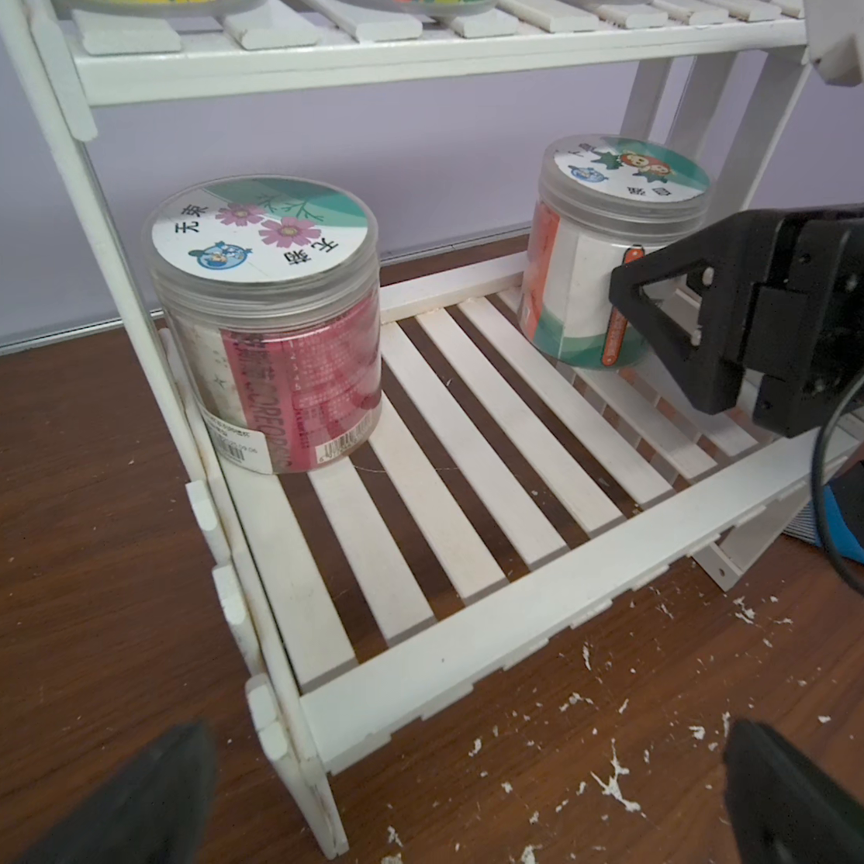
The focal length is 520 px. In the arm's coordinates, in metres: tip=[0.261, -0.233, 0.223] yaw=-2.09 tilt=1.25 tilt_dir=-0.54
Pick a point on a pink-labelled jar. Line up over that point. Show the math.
Pink-labelled jar: at (270, 321)
Going straight down, the gripper lands: below the image
Gap right in the image ≈ -0.062 m
Gap up in the image ≈ 0.119 m
Image right, in the arm's axes = (cos(yaw), sin(yaw)) = (cos(-2.09), sin(-2.09)) = (-0.496, -0.868)
Image up, in the arm's axes = (-sin(yaw), cos(yaw)) = (0.868, -0.496)
Move = gap right × image right + gap up × image up = -0.062 × (-0.496, -0.868) + 0.119 × (0.868, -0.496) = (0.134, -0.005) m
New position = tip + move = (0.261, -0.233) + (0.134, -0.005) = (0.395, -0.238) m
Length of the move = √(0.134² + (-0.005)²) = 0.134 m
Lined up before moving (within 0.02 m)? 0.134 ≥ 0.02, so no
